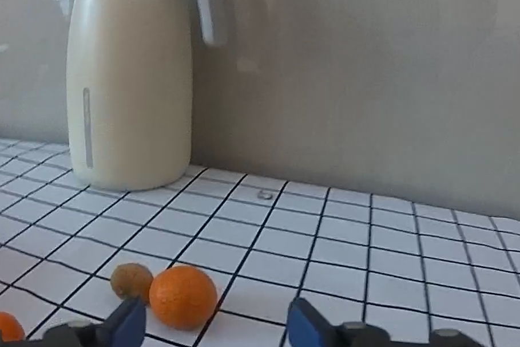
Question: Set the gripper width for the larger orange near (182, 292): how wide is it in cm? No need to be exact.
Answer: 4cm

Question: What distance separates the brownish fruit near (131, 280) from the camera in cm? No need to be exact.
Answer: 26cm

